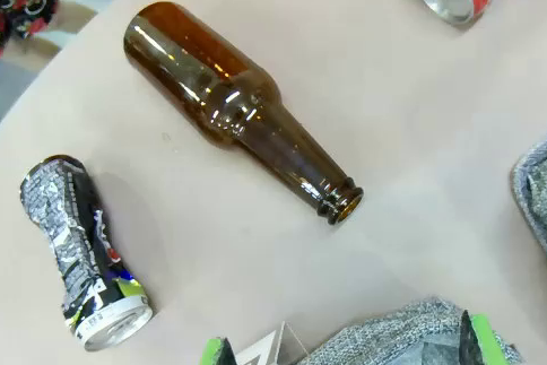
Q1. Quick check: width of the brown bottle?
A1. 48 mm.

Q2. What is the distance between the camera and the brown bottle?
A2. 216 mm.

